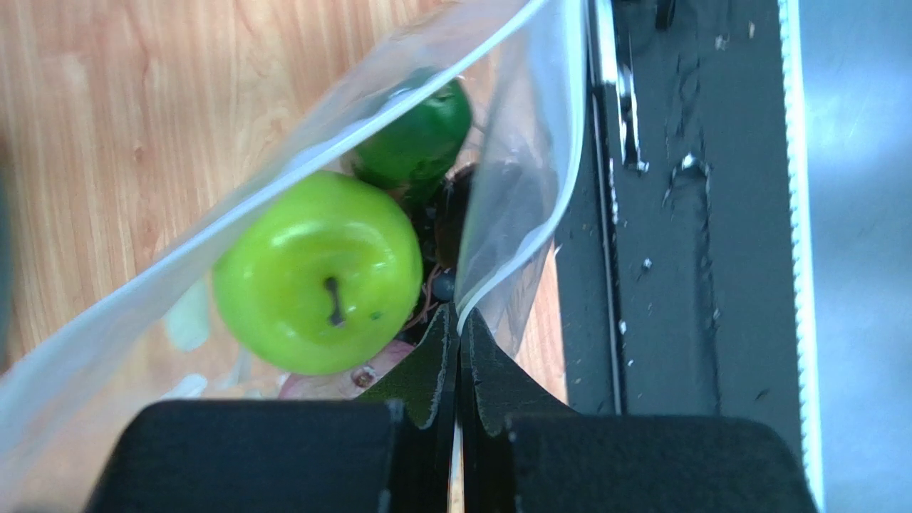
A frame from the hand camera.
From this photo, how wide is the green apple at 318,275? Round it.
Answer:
Looks like 7 cm.
